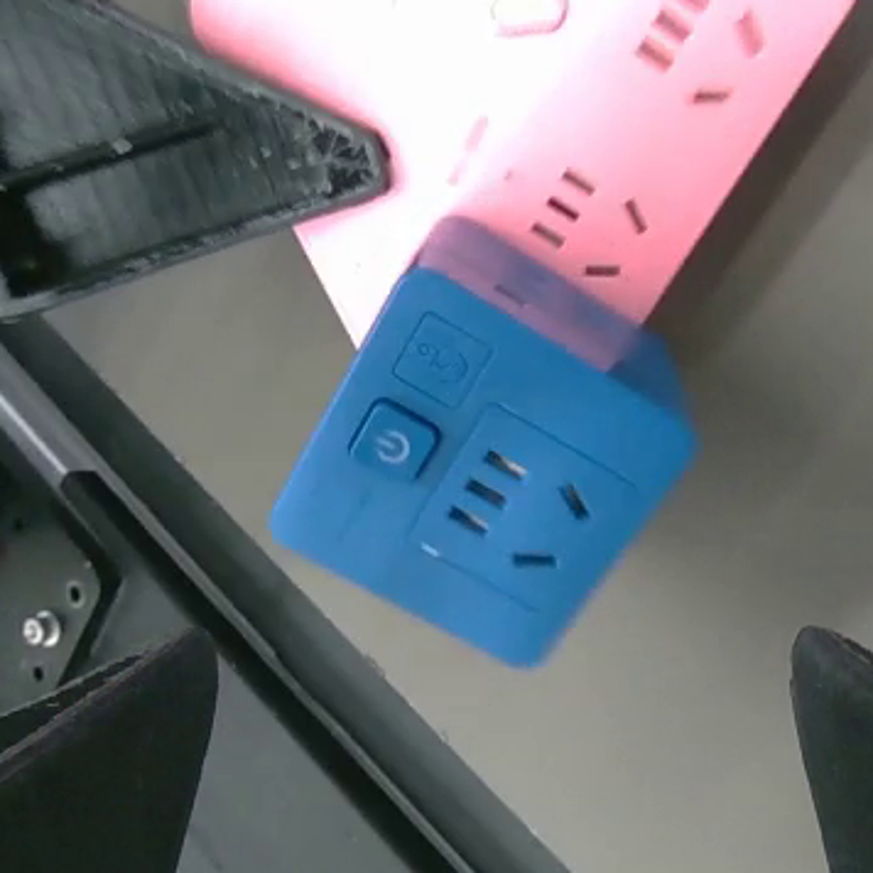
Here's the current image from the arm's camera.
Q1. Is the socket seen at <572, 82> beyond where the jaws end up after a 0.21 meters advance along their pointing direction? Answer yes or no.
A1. No.

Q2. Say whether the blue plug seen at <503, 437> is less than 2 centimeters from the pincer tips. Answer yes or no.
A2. No.

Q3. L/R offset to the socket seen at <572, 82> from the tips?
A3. Right 13 millimeters.

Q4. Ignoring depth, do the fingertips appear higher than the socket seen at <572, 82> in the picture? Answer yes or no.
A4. No.

